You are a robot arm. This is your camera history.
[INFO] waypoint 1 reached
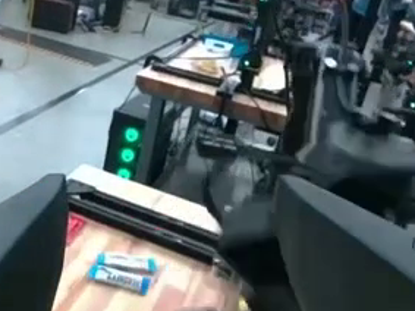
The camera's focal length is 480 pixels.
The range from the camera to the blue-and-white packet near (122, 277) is 75.8 centimeters.
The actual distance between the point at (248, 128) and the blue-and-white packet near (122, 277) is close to 271.4 centimeters.
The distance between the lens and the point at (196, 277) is 81.5 centimeters.
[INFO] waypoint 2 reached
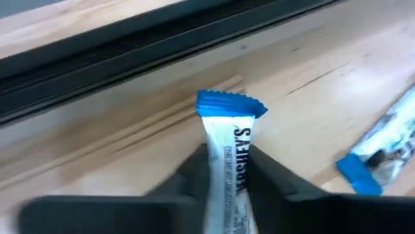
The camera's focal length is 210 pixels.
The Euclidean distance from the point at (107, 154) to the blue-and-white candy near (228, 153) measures 5.7 centimeters.
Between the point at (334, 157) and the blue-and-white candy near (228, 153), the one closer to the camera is the blue-and-white candy near (228, 153).
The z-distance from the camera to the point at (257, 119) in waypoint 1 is 187.7 centimeters.
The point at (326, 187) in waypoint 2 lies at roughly 12.1 centimeters from the camera.
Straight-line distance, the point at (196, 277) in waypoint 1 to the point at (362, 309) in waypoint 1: 75.8 centimeters.
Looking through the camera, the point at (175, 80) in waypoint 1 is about 196.0 centimeters away.
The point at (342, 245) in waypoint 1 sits 8.3 centimeters from the camera.
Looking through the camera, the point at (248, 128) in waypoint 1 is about 341.3 centimeters away.
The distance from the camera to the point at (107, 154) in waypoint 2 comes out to 9.9 centimeters.
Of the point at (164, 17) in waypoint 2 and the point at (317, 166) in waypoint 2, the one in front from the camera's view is the point at (164, 17) in waypoint 2.
